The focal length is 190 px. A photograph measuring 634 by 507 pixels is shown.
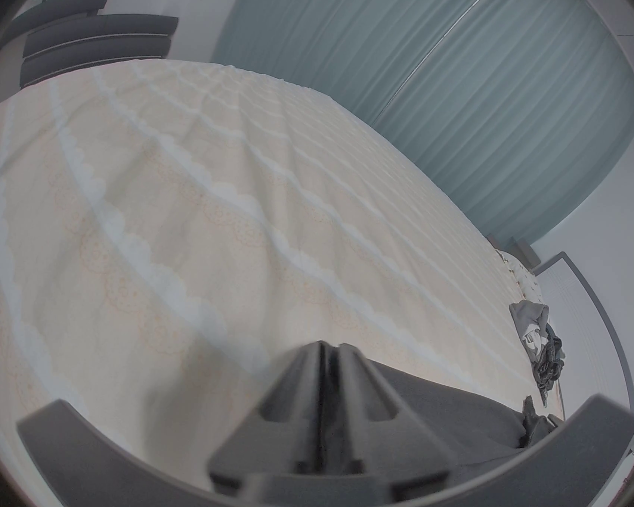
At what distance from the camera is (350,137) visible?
0.474 m

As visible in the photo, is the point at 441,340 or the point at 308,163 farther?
the point at 308,163

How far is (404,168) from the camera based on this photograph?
24.25 inches

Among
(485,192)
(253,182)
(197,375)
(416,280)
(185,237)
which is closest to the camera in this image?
(197,375)

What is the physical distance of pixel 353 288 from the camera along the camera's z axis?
0.155 metres

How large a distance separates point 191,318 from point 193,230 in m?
0.055

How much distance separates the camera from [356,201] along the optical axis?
25.0 centimetres

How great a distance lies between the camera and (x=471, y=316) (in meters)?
0.254

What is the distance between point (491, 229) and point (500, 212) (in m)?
0.164

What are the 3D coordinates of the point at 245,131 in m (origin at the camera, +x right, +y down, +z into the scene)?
(-0.090, -0.150, 0.207)

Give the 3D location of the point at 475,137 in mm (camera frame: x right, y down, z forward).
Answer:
(1063, -782, 930)

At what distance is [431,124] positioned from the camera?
101.4 cm

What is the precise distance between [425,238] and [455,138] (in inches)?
49.18

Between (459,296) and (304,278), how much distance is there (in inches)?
10.90

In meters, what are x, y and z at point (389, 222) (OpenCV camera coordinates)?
(0.105, -0.045, 0.269)

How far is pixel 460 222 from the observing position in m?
0.690

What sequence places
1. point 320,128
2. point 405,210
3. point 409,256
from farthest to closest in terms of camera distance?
1. point 320,128
2. point 405,210
3. point 409,256

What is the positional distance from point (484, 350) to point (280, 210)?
352 mm

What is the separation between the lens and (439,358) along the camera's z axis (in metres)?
0.160

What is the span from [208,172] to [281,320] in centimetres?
13.1

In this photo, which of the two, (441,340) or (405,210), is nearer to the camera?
(441,340)

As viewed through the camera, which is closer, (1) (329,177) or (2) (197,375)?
(2) (197,375)

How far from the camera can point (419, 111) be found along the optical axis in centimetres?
99.4
